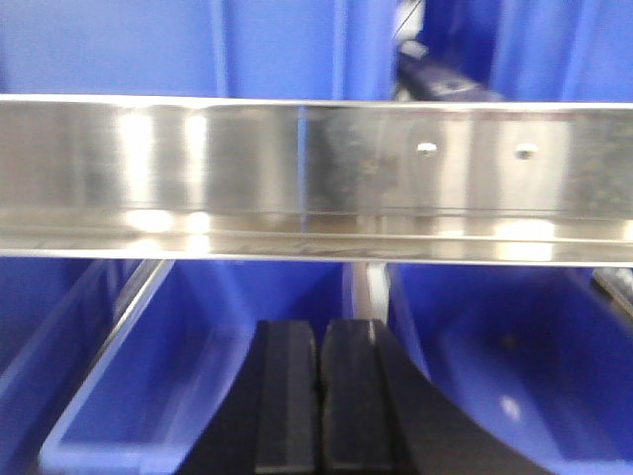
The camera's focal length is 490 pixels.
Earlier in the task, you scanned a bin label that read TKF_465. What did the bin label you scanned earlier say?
TKF_465
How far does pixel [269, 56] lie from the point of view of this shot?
11.0 in
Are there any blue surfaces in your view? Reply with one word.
Yes
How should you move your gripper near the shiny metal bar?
Slowly, without knocking or scraping it.
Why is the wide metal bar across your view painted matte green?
It isn't; it's shiny bare metal.
